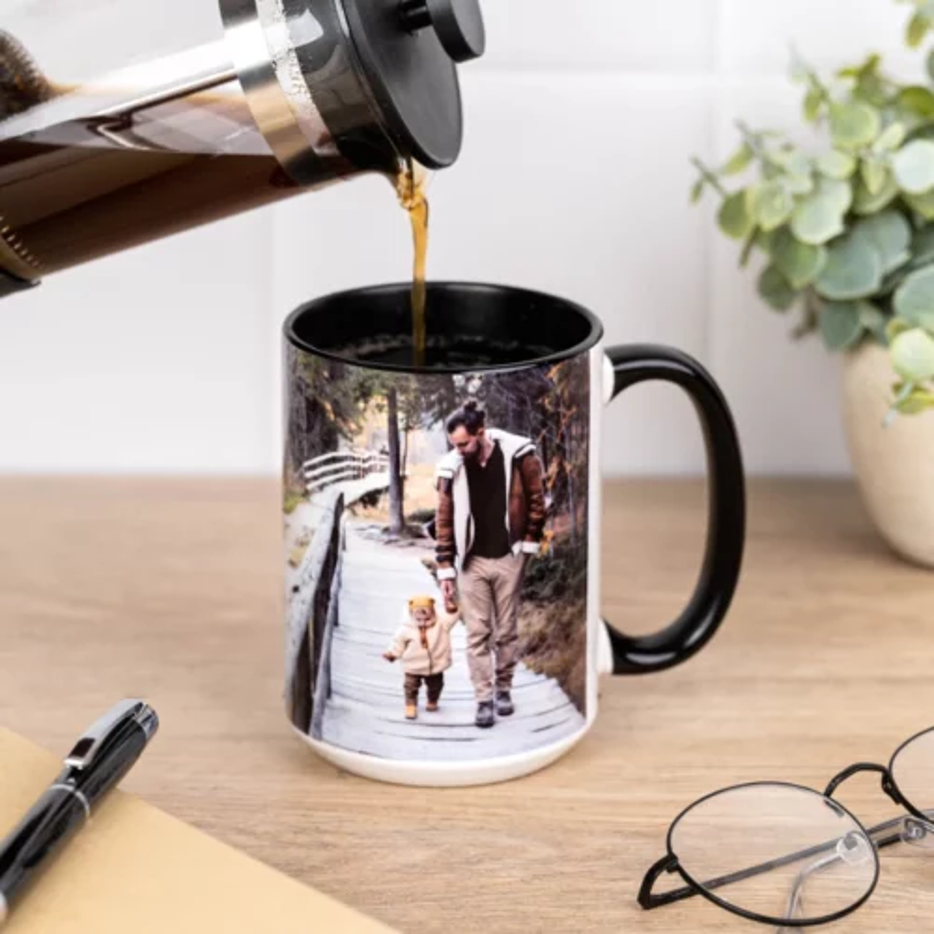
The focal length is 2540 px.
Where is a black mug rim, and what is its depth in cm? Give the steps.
Location: (462, 288)
Edges: (283, 325), (604, 329)
Apparent size = sqrt((604 - 283)^2 + (329 - 325)^2) = 321 px
True size: about 8.4 cm
Depth = focal length * true size / apparent size = 2540 * 8.4 / 321 = 66.5 cm
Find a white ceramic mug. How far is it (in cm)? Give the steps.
Location: (467, 529)
Edges: (445, 783), (490, 286)
Apparent size = sqrt((490 - 445)^2 + (783 - 286)^2) = 499 px
True size: about 12.8 cm
Depth = focal length * true size / apparent size = 2540 * 12.8 / 499 = 65.2 cm
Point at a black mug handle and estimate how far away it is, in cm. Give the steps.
Location: (720, 512)
Edges: (686, 355), (690, 654)
Apparent size = sqrt((690 - 686)^2 + (654 - 355)^2) = 299 px
True size: about 8.2 cm
Depth = focal length * true size / apparent size = 2540 * 8.2 / 299 = 69.7 cm
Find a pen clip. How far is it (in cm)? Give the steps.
Location: (103, 733)
Edges: (66, 764), (142, 701)
Apparent size = sqrt((142 - 66)^2 + (764 - 701)^2) = 99 px
True size: about 2.5 cm
Depth = focal length * true size / apparent size = 2540 * 2.5 / 99 = 64.1 cm
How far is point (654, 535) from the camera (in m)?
0.843
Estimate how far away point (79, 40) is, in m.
0.628
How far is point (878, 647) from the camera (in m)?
0.756
